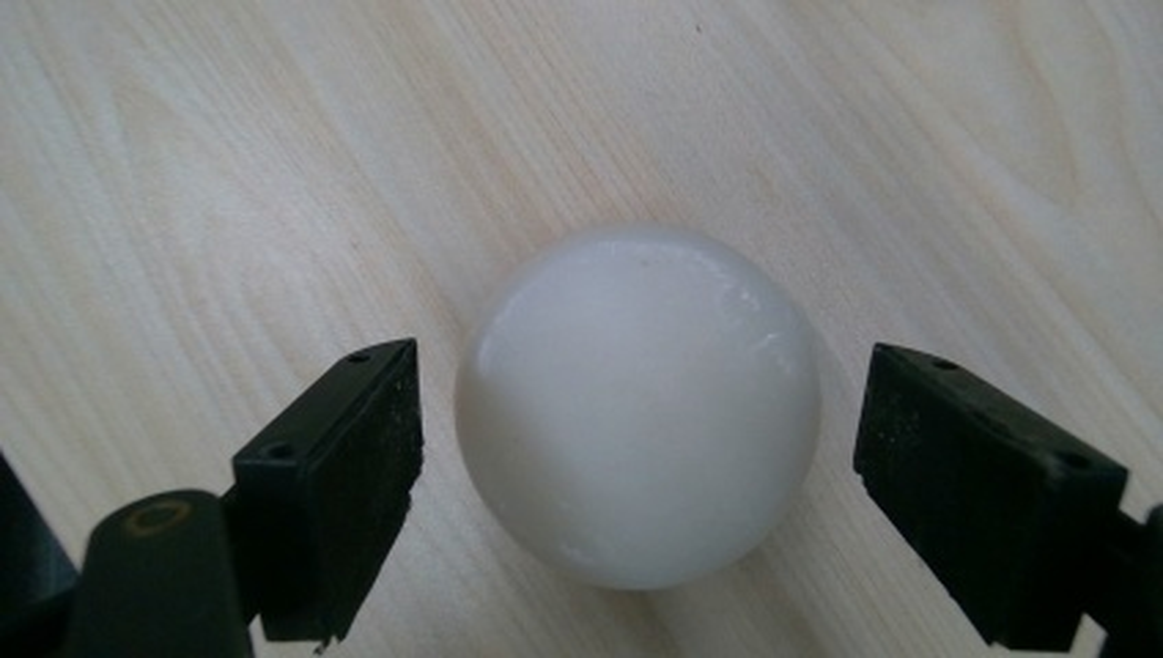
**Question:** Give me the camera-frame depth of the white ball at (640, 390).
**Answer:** Looks like 10.0 cm.

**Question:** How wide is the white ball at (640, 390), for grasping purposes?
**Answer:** Looks like 6.0 cm.

